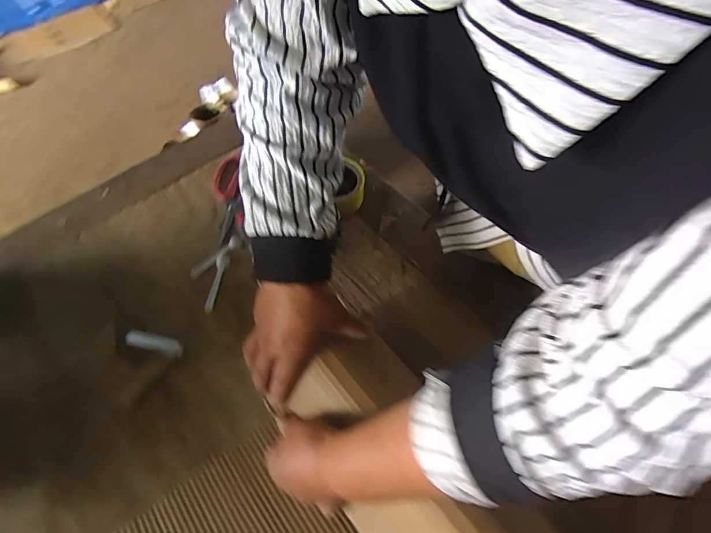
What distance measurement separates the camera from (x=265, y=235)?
387mm

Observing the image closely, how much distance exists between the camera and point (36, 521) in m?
0.460

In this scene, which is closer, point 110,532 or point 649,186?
point 649,186

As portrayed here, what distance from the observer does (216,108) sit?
131.9cm

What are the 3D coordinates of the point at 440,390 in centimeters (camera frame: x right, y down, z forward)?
(6.0, 8.8, 30.2)

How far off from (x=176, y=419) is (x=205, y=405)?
36mm

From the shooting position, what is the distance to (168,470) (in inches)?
19.24

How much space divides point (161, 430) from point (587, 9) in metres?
0.549

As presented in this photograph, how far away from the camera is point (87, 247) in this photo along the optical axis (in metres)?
0.692

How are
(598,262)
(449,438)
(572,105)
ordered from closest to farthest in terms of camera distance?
(572,105), (598,262), (449,438)

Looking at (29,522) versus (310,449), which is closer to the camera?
(310,449)

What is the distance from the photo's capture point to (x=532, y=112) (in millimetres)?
168

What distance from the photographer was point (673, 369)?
0.177 m

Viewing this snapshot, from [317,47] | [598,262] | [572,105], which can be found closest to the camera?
[572,105]

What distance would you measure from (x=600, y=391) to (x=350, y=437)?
19.8 centimetres

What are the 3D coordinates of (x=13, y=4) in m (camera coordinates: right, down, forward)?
(-1.682, -1.287, 2.101)

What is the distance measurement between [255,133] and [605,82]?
0.295m

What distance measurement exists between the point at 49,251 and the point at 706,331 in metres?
0.795

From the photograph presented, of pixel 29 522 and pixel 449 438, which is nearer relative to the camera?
pixel 449 438

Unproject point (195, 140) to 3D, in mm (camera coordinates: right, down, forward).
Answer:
(-320, -253, 856)

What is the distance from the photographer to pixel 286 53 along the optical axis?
1.117 ft

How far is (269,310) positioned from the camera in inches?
16.67

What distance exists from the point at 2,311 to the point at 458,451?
0.654 m
